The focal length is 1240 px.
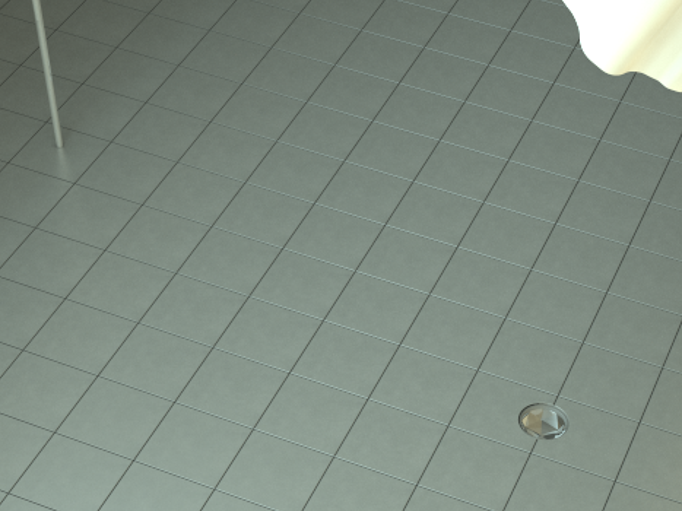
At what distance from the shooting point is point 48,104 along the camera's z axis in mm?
6172

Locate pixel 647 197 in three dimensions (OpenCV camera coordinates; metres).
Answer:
(1.32, -0.23, 5.82)

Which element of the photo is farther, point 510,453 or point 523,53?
point 523,53

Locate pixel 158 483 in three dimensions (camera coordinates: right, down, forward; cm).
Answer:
(-65, 76, 442)

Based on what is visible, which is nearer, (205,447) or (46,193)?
(205,447)

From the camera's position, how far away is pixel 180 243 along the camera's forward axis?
5460mm

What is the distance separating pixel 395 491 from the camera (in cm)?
444

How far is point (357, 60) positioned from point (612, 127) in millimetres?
1238

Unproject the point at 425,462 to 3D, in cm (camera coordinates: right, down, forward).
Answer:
(31, 70, 456)

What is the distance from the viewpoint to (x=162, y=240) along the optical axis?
547 cm

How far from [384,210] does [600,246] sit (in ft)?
3.01

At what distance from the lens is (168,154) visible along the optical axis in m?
5.92

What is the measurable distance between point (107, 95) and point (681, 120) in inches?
102

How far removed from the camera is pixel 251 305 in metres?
5.18

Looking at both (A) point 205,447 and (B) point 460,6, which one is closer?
(A) point 205,447

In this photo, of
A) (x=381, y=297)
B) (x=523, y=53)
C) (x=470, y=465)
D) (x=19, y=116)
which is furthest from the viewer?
(x=523, y=53)

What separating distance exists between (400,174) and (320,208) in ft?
1.39

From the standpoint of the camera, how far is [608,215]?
225 inches

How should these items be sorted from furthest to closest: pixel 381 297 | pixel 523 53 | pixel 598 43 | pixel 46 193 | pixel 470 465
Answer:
pixel 523 53 → pixel 46 193 → pixel 381 297 → pixel 470 465 → pixel 598 43

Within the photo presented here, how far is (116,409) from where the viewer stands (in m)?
4.71

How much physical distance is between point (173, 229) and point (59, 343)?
795mm

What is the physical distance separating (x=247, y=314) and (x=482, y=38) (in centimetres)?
224

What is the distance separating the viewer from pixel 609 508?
4.42 m
